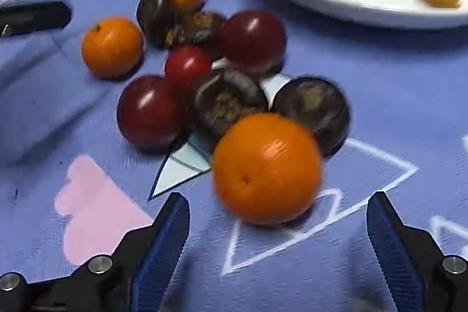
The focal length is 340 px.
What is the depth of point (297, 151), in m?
0.13
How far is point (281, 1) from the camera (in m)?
0.26
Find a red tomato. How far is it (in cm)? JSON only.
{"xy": [187, 63], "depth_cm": 18.5}
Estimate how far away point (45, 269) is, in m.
0.13
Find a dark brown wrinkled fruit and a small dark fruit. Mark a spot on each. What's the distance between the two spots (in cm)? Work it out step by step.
Dark brown wrinkled fruit: at (309, 101), depth: about 16.4 cm
Small dark fruit: at (150, 113), depth: about 15.6 cm
Offset in the image plane: about 7.7 cm
Depth offset = 16.4 - 15.6 = 0.8 cm
Distance = sqrt(offset in the image plane^2 + depth offset^2) = sqrt(7.7^2 + 0.8^2) = 7.7 cm
